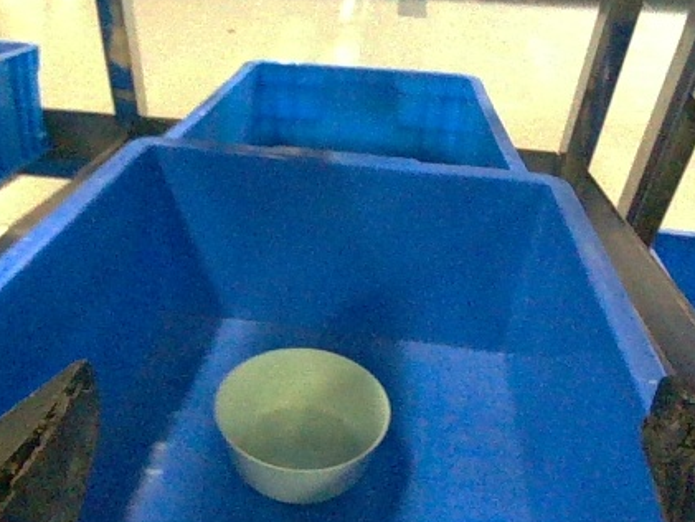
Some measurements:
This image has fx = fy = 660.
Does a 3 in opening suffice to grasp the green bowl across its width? no
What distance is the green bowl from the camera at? approx. 19.6 in
